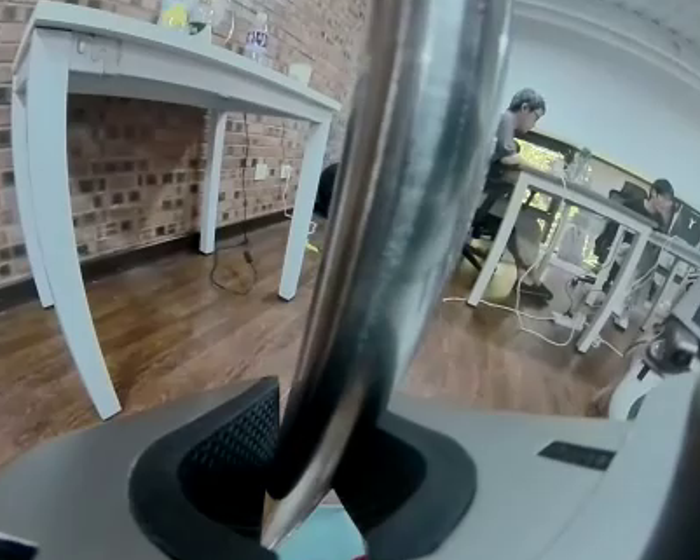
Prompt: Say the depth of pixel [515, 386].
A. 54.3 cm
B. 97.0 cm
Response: B

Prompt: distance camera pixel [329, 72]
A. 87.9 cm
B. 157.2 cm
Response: B

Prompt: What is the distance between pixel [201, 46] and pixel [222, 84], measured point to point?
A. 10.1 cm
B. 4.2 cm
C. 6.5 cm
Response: A

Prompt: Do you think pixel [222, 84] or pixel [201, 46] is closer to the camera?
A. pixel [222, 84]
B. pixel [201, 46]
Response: B

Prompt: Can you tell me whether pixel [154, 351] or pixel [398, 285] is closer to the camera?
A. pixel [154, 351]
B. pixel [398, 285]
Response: B

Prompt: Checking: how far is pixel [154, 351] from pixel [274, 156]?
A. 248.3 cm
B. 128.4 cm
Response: B

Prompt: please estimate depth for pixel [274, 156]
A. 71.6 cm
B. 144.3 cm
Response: B

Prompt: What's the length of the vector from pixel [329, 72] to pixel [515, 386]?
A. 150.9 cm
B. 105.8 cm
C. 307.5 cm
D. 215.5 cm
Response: D

